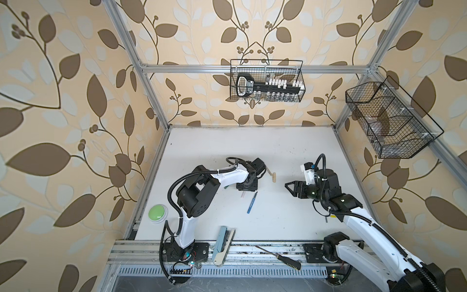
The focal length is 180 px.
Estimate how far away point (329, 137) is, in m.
1.17
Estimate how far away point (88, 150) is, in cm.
64.3
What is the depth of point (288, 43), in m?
0.85
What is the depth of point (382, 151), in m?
0.66
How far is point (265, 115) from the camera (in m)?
1.20
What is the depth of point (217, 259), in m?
0.70
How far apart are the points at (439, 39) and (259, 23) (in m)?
0.65
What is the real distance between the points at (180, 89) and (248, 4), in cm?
55.8
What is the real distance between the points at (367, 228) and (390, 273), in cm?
12.3
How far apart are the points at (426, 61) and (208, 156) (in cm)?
104.9
